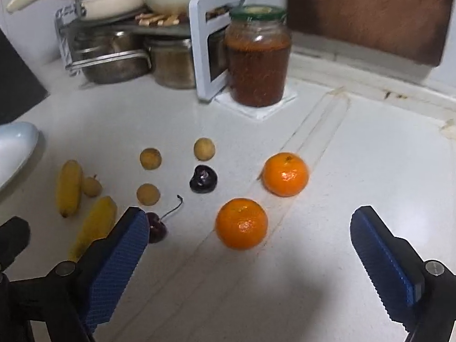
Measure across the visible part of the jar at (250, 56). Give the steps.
Real size ≈ 9.0 cm
Edge pixels: (227, 56), (289, 56)
Apparent size = 289 - 227 = 62 px
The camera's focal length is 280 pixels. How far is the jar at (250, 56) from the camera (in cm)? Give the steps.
Depth = focal length · real size / apparent size = 280 · 9.0 / 62 = 40.6 cm
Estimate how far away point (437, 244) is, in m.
0.229
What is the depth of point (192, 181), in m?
0.298
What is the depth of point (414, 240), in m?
0.239
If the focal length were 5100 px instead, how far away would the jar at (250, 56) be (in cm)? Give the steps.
Depth = focal length · real size / apparent size = 5100 · 9.0 / 62 = 740.3 cm
